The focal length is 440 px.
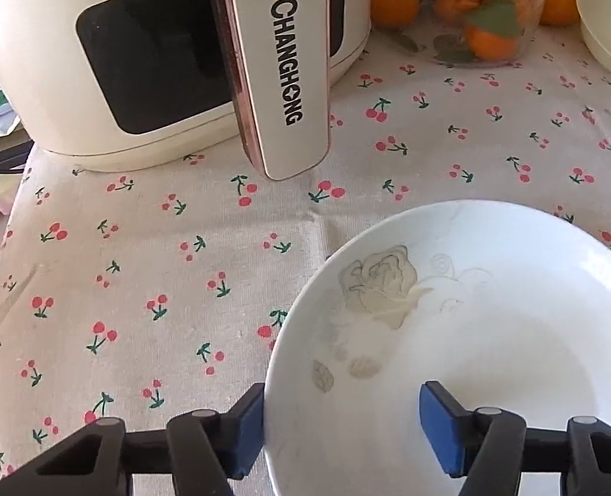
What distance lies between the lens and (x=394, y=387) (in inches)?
6.19

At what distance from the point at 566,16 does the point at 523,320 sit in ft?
1.009

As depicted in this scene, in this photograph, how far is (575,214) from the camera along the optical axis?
205 millimetres

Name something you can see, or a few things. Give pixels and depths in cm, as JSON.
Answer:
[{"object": "white plate", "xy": [497, 340], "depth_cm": 16.5}]

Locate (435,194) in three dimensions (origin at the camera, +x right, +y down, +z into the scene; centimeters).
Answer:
(6.5, -2.8, 21.4)

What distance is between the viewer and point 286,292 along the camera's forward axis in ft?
0.618

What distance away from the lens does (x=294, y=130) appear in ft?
0.551

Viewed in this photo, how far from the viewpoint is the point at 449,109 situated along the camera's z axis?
247 millimetres

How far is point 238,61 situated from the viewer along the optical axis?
0.435ft

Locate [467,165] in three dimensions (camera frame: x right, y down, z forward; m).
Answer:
(0.086, -0.046, 0.224)

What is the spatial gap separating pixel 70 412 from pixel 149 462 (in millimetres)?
107

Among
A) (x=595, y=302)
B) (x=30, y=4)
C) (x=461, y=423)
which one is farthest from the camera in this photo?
(x=595, y=302)

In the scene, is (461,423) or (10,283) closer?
(461,423)

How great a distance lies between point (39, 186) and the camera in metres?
0.234

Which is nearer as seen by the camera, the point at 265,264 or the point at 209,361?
the point at 209,361

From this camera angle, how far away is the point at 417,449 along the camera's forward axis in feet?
0.474

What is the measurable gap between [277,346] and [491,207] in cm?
10.2

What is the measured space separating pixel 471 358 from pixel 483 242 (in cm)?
4.8
